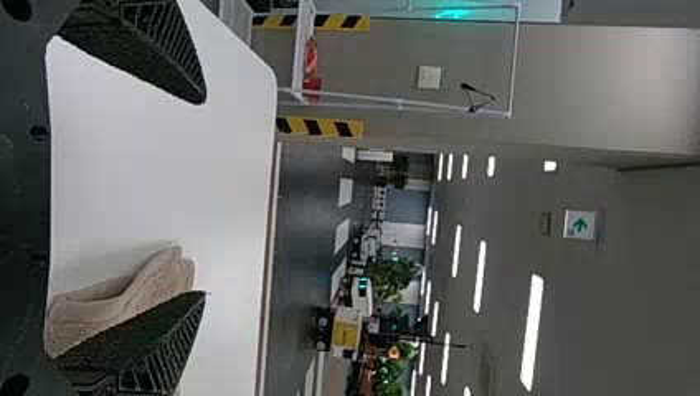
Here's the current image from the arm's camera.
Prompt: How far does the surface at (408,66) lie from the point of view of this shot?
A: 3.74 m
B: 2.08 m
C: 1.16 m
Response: B

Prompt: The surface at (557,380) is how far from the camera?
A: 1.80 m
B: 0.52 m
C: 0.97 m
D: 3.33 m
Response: D

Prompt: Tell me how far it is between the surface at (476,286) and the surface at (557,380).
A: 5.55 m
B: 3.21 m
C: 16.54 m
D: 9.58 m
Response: B

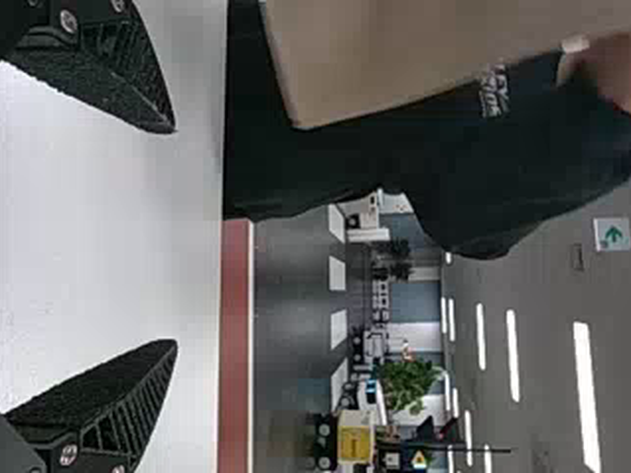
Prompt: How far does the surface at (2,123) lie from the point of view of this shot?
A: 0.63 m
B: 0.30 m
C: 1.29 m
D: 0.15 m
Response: B

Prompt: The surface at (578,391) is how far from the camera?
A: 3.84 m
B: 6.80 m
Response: A

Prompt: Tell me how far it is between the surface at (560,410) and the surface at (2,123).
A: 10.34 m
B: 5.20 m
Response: B

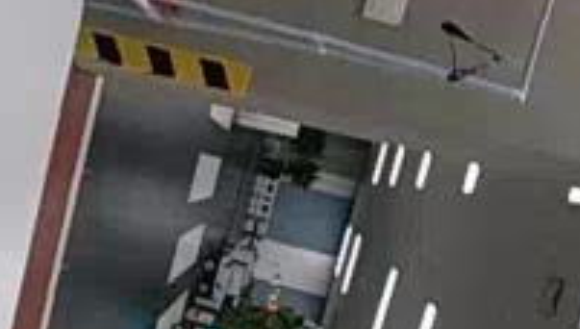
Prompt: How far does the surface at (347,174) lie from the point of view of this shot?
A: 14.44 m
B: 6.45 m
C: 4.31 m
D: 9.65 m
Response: A

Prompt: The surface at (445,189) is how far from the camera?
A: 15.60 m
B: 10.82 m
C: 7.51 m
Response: C

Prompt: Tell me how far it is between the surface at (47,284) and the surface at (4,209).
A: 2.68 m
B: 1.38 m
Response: A

